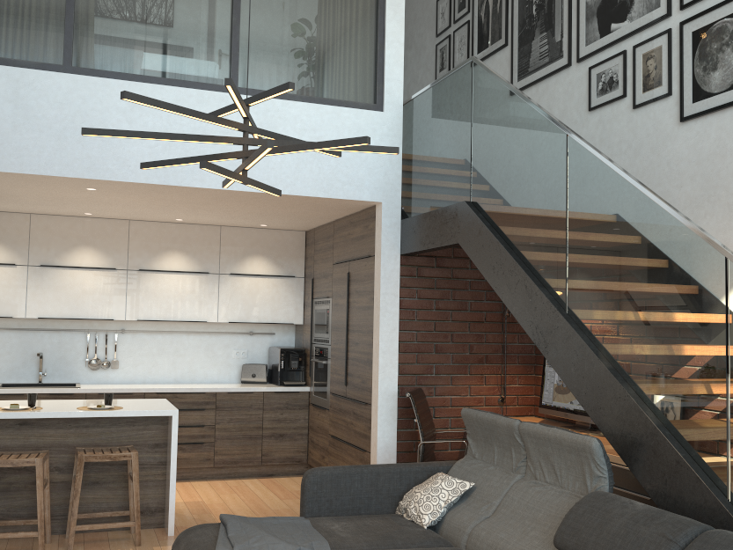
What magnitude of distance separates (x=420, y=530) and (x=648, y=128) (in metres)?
3.03

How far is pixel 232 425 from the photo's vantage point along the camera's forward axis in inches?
287

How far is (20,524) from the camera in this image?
4.99 meters

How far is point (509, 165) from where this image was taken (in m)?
4.61

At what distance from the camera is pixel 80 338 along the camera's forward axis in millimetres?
7397

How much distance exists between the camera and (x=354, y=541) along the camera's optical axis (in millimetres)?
3785

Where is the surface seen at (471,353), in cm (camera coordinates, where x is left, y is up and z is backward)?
(-83, -62, -618)

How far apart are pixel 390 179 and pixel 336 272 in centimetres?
126

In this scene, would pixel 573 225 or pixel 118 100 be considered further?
pixel 118 100

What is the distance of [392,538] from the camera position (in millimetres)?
3874

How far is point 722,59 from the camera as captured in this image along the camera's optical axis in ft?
15.1

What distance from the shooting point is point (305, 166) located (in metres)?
5.76

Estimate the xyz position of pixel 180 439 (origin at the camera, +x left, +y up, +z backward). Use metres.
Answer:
(1.70, -1.50, -7.10)

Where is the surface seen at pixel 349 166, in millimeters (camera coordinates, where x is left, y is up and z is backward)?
(127, 816, -5883)

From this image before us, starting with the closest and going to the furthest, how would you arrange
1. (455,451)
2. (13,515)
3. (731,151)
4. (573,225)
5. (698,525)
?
(698,525) < (573,225) < (731,151) < (13,515) < (455,451)

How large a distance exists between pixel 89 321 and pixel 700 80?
18.5 ft

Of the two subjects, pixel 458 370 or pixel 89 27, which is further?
pixel 458 370

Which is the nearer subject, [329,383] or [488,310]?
[488,310]

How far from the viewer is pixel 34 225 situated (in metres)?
7.01

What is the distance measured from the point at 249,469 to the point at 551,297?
13.8 feet

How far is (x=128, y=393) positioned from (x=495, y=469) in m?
3.91

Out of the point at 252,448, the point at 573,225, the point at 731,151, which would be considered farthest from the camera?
the point at 252,448

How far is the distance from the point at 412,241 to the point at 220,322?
2.59 meters
